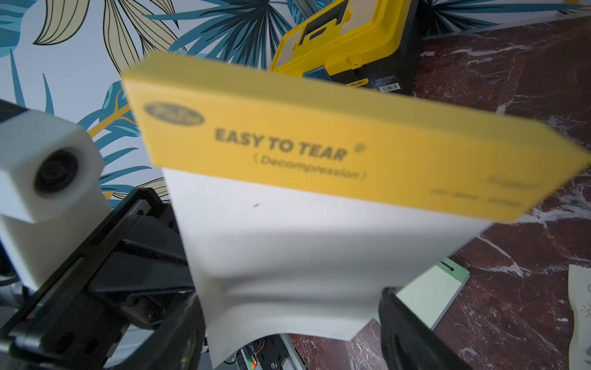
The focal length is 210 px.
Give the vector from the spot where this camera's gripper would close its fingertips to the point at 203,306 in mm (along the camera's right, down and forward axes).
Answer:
(-41, 3, 1)

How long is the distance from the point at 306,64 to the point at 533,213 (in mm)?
463

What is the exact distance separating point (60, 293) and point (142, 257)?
36mm

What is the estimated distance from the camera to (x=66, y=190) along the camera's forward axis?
0.319ft

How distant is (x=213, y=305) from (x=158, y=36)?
22.95 inches

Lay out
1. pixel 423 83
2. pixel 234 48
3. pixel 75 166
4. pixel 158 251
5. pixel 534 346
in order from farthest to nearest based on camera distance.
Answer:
pixel 234 48
pixel 423 83
pixel 534 346
pixel 158 251
pixel 75 166

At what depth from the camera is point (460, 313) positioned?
11.58 inches

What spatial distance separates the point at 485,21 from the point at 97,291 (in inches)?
26.87

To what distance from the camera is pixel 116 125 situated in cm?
48.1

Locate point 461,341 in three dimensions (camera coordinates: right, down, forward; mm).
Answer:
(235, 203, 284)

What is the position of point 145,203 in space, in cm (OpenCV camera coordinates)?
(-11.0, 1.5, 15.8)

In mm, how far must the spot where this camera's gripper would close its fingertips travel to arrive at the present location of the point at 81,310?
108

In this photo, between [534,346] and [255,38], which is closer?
[534,346]

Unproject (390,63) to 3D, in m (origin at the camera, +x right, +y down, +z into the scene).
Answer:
(0.191, -0.209, 0.395)

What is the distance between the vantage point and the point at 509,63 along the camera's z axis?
35.9 cm

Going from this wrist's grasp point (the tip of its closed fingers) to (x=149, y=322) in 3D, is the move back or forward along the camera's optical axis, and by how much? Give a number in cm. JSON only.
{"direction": "forward", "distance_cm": 3.7}

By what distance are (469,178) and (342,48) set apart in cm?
44.2

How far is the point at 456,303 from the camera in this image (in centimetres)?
30.0

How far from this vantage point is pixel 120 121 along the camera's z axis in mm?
484

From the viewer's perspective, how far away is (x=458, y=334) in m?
0.288

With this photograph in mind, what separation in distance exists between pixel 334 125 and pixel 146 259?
131mm

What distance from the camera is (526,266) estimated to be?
0.882ft

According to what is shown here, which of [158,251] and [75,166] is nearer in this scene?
[75,166]

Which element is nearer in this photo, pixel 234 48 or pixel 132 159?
pixel 132 159

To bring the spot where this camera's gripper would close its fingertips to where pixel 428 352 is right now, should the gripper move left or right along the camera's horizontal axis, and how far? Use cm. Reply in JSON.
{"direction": "right", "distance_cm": 4.0}

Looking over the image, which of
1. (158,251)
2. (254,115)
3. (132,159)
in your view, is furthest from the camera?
(132,159)

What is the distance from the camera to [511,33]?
1.225 ft
